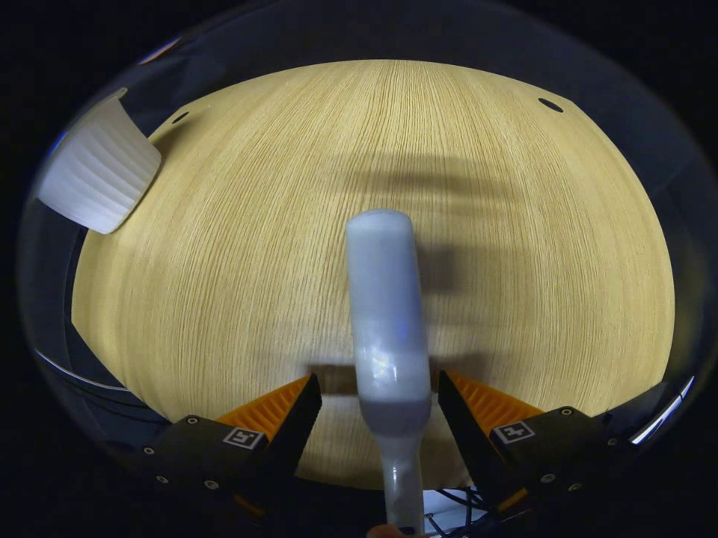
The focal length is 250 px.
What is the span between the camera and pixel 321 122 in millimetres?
202

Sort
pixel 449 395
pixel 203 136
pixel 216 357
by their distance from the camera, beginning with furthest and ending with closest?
pixel 203 136 > pixel 216 357 > pixel 449 395

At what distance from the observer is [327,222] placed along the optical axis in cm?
16.9

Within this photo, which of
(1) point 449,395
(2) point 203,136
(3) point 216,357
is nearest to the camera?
(1) point 449,395

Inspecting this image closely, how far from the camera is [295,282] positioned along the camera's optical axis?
0.160m

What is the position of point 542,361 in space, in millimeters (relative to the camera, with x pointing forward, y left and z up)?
(124, -133, -76)

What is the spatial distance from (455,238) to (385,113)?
169mm

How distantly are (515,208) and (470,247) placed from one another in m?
0.063

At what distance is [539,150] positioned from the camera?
170mm

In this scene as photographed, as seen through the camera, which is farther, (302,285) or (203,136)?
(203,136)

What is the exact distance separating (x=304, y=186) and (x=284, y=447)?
0.642 ft

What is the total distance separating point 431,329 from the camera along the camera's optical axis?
0.141 m

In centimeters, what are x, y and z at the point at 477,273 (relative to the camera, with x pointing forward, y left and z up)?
(14.4, -7.8, -0.3)

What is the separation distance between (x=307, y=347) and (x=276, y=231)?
0.323 feet

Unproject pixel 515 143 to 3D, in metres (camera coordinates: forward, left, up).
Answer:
(0.175, -0.159, 0.150)

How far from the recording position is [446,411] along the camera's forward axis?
0.108m

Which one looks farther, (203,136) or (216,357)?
(203,136)

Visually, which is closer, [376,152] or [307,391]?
[307,391]

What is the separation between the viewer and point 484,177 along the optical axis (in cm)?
16.5

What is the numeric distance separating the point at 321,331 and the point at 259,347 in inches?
1.94

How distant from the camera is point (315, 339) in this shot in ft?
0.485

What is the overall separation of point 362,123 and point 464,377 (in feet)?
0.832

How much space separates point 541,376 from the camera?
12.0cm
